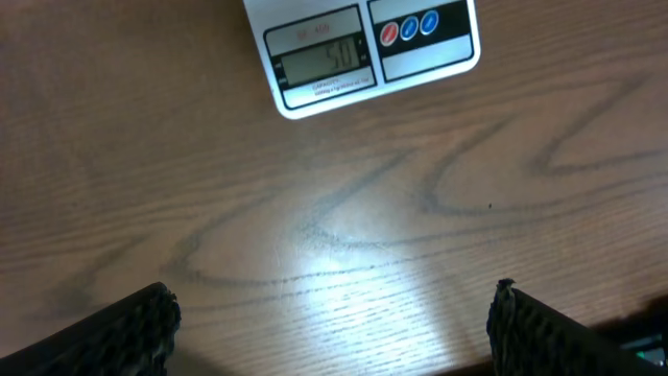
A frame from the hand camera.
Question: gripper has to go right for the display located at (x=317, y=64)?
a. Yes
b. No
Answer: b

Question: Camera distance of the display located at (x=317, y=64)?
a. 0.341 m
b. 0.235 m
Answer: b

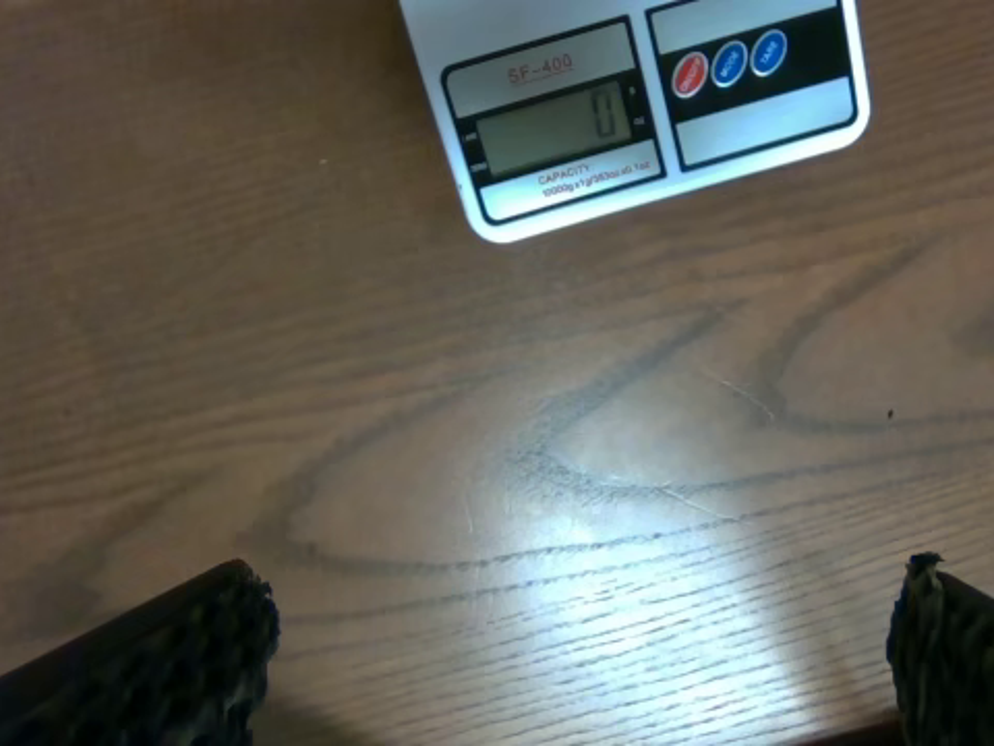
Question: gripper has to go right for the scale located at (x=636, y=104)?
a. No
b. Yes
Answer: b

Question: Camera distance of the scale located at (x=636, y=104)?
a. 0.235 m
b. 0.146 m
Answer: a

